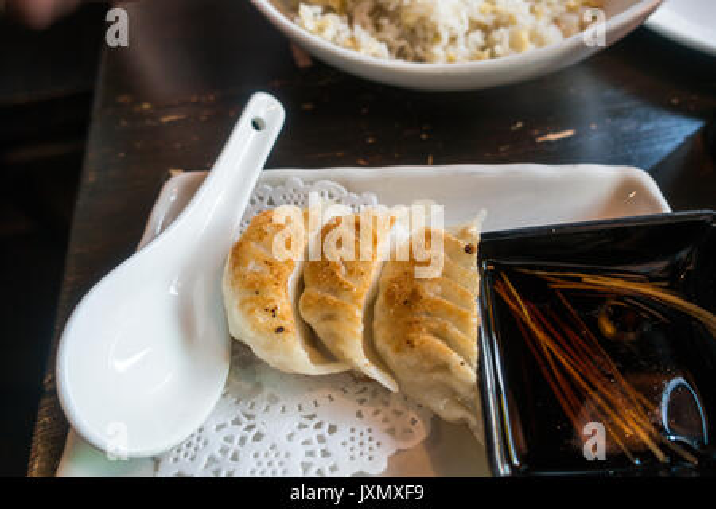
[request] The pan-fried dumpling seen at (433, 323) to the white ceramic spoon seen at (166, 314), how far?
(A) 5.4 centimetres (B) 1.9 centimetres (C) 3.2 centimetres (D) 9.1 centimetres
[reply] (D)
[request] depth from camera for the lace paper doily seen at (296, 404)
(A) 119.6 centimetres (B) 14.0 centimetres (C) 58.5 centimetres (D) 28.6 centimetres
[reply] (D)
[request] How far back from the lens is the white ceramic spoon?
(A) 55.5 centimetres (B) 29.7 centimetres (C) 103.7 centimetres (D) 193.6 centimetres
[reply] (B)
[request] How far do you reckon the white rectangular plate seen at (459, 202) is from the surface at (182, 75)?
(A) 15.2 centimetres (B) 31.9 centimetres
[reply] (A)
[request] How far into the scene is the dumpling row, counting from the camera?
(A) 55.8 centimetres (B) 28.0 centimetres
[reply] (B)
[request] Tell me if the pan-fried dumpling seen at (433, 323) is nearer to the camera than 10 centimetres.
(A) Yes (B) No
[reply] (B)
[request] What's the camera's distance to the white rectangular plate seen at (459, 202)?
(A) 17.1 centimetres (B) 32.6 centimetres (C) 62.4 centimetres (D) 119.2 centimetres
[reply] (B)
